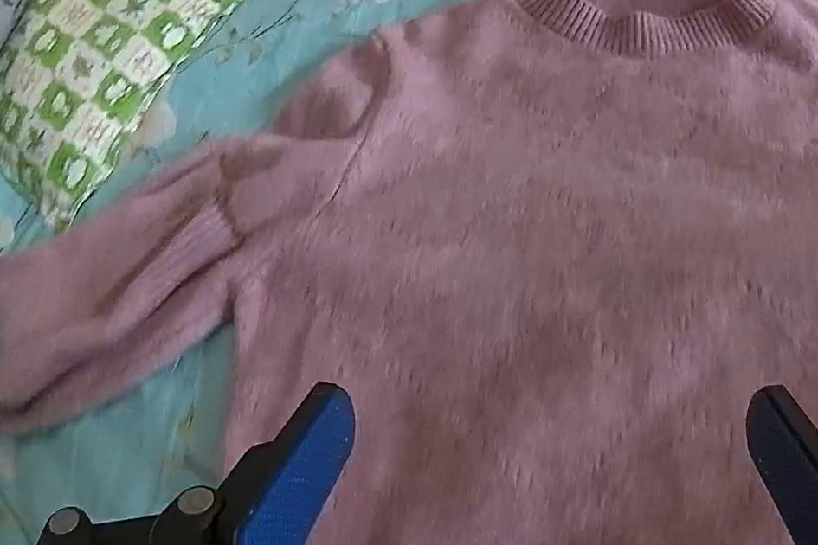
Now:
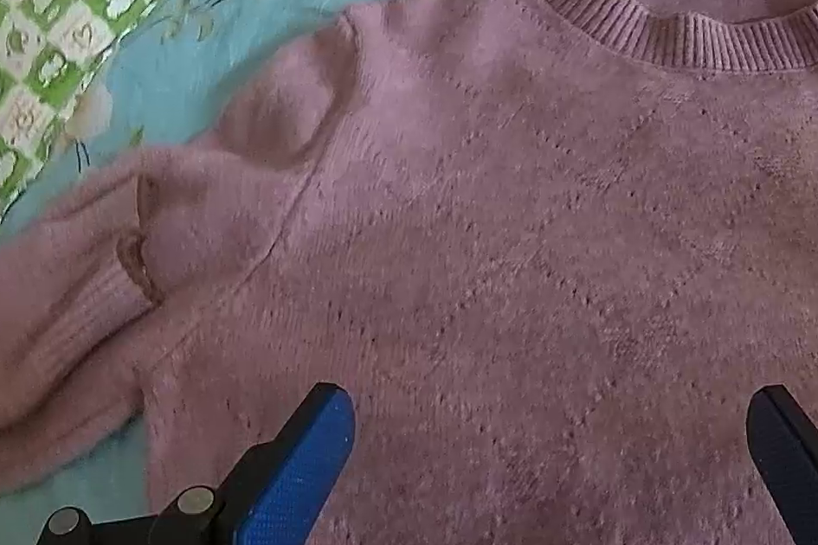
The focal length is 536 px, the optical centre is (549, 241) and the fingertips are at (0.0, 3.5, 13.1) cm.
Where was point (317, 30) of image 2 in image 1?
[352, 46]
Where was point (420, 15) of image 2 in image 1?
[432, 30]
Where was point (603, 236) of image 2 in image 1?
[579, 165]
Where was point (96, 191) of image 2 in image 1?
[179, 171]
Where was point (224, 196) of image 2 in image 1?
[295, 161]
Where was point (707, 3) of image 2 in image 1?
[651, 3]
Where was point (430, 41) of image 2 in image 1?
[442, 48]
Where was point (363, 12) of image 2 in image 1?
[388, 30]
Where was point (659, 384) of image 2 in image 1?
[621, 247]
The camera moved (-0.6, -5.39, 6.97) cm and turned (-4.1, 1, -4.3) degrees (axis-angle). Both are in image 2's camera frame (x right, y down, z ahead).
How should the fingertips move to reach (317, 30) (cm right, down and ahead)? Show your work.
In image 1: (352, 46)
Lens distortion: significant, but it mostly cancels in the depth
Without the rotation = (352, 46) rotated by (4.1, -1, 4.3) degrees = (352, -15)
Disparity in y = -15 - 30 = -45 px
Pixels from centre = -15 - 241 = -256 px
Depth = (focal length × move down - pixels from centre × move ahead) / disparity = (536 × (-5.39) - (-256) × 6.97) / (-45) = (-2889.04 - (-1784.32)) / (-45) = -1104.72 / (-45) = 24.5 cm
Right of the camera ≈ -12.1 cm
Down from the camera ≈ -11.0 cm
From the fingertips = (right, down, depth) - fingertips = (-12.1, -11.0, 24.5) - (0.0, 3.5, 13.1) = (-12.1, -14.5, 11.4) cm
Would closing now pinch that exact spot? no
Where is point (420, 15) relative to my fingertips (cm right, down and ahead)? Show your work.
In image 1: (432, 30)
Lens distortion: significant, but it mostly cancels in the depth
Without the rotation = (432, 30) rotated by (4.1, -1, 4.3) degrees = (436, -26)
Disparity in y = -26 - 15 = -41 px
Pixels from centre = -26 - 241 = -267 px
Depth = (focal length × move down - pixels from centre × move ahead) / disparity = (536 × (-5.39) - (-267) × 6.97) / (-41) = (-2889.04 - (-1860.99)) / (-41) = -1028.05 / (-41) = 25.1 cm
Right of the camera ≈ -6.6 cm
Down from the camera ≈ -11.6 cm
From the fingertips = (right, down, depth) - fingertips = (-6.6, -11.6, 25.1) - (0.0, 3.5, 13.1) = (-6.6, -15.1, 12.0) cm
Would closing now pinch that exact spot? no
